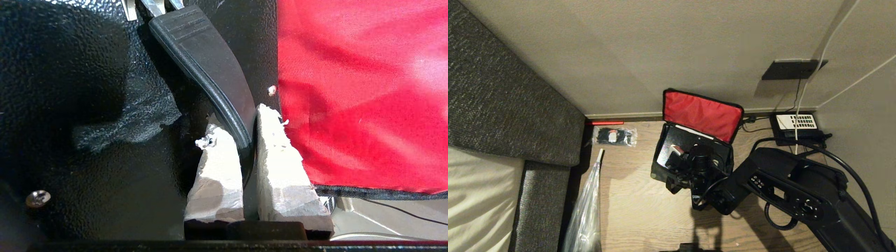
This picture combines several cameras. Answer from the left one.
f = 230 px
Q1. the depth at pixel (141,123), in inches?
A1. 4.7in

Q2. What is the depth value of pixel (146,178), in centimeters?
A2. 13.0cm

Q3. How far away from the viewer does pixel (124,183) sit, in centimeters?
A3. 12.1cm

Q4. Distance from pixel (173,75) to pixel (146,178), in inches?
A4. 2.4in

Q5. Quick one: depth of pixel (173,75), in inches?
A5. 4.9in

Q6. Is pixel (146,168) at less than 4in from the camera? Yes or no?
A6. no

